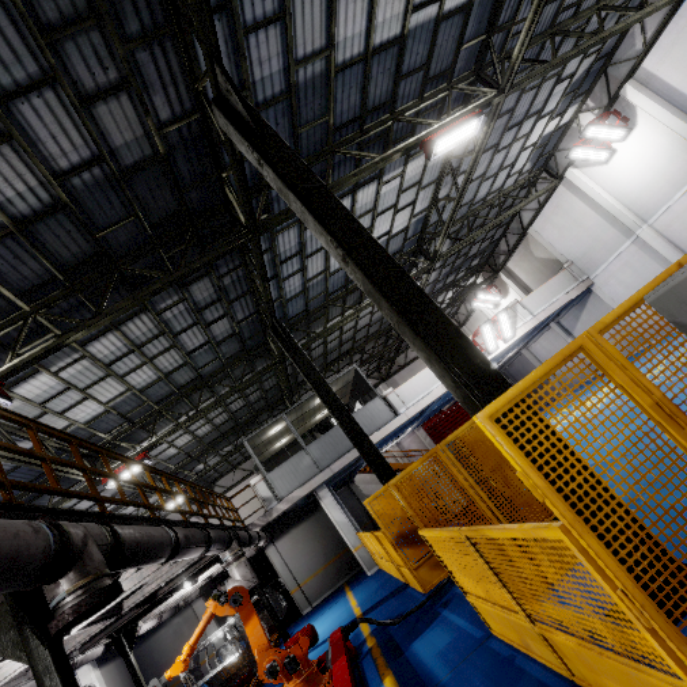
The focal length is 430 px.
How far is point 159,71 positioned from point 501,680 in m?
9.31

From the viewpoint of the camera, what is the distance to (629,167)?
704 inches

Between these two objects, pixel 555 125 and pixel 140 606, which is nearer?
pixel 140 606

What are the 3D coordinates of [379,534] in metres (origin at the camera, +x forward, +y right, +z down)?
(10.44, 0.82, 4.59)

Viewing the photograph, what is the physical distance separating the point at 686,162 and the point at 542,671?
60.0 ft

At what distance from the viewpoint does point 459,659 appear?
5.71 metres

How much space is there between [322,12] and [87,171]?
4991mm

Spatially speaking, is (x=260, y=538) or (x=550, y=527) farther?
(x=260, y=538)

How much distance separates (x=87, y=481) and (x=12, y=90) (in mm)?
5495

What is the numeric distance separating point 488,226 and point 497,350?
5.59 meters

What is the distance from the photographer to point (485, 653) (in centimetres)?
540

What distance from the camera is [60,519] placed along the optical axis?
4699mm

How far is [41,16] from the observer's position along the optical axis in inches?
209

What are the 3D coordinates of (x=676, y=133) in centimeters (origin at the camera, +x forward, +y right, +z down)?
(1580, 1133, -716)

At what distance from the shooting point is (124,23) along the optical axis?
19.5 feet

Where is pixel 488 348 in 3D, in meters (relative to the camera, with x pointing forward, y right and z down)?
(20.09, 6.43, 0.24)

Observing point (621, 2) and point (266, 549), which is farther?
point (266, 549)

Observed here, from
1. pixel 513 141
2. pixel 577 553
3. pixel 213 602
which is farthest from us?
pixel 513 141

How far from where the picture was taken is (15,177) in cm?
649

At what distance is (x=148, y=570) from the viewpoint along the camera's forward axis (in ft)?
24.1

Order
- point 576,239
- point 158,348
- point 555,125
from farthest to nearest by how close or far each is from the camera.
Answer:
point 576,239 > point 555,125 > point 158,348

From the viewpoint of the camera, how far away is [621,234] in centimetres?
1968

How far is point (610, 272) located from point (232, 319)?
697 inches
